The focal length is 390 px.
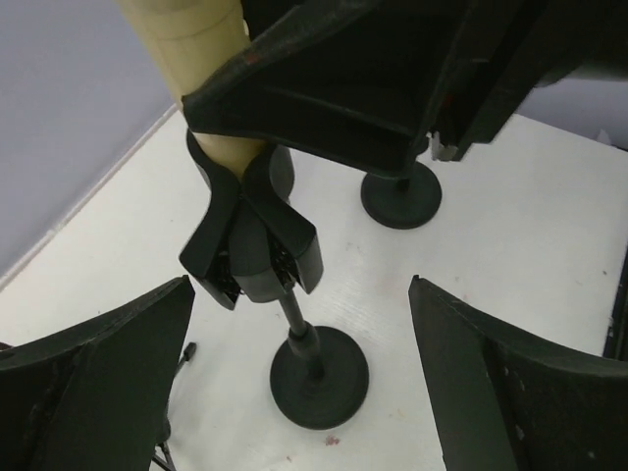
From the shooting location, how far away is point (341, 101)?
0.116 m

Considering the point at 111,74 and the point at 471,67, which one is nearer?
the point at 471,67

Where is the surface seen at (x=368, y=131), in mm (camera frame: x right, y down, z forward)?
(18, -38, 134)

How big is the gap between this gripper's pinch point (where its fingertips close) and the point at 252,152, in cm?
6.1

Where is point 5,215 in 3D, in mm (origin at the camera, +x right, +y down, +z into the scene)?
(-405, -32, 494)

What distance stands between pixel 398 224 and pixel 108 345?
1.535 feet

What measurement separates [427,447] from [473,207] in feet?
1.046

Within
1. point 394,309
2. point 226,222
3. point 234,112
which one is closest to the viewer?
point 234,112

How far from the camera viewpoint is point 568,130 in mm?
635

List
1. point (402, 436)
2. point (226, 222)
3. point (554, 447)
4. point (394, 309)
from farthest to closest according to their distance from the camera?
point (394, 309), point (402, 436), point (226, 222), point (554, 447)

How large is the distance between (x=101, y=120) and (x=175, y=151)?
0.109m

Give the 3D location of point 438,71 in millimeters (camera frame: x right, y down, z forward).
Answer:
(29, -41, 92)

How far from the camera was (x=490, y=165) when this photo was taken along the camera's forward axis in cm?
57.7

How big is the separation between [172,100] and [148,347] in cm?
64.4

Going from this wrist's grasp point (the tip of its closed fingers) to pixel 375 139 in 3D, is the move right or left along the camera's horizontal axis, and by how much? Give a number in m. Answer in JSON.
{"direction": "right", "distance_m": 0.027}

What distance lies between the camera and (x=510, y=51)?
87 mm

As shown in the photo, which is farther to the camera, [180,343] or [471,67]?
[180,343]

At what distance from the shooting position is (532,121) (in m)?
0.617

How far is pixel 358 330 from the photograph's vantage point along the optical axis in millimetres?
470

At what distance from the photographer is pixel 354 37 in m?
0.100

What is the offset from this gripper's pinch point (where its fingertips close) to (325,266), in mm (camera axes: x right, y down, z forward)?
(18, 16, 362)

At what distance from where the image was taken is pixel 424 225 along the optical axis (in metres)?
0.534

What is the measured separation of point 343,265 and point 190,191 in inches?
10.07

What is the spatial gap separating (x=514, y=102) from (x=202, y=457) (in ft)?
1.470

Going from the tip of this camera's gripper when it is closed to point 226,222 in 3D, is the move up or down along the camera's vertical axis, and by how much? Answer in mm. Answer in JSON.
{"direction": "up", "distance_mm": 26}

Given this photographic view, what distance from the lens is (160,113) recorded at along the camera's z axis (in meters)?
0.646

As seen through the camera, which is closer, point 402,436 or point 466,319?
point 466,319
